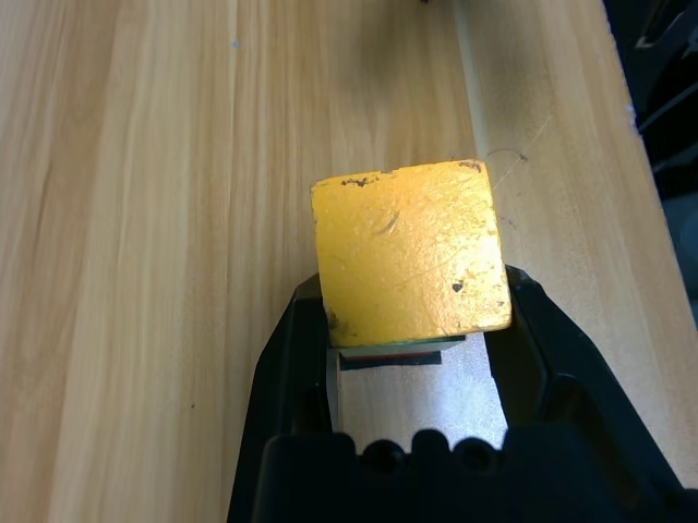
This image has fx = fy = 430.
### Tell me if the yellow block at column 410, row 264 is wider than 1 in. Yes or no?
yes

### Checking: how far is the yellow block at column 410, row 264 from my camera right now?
10.4 cm

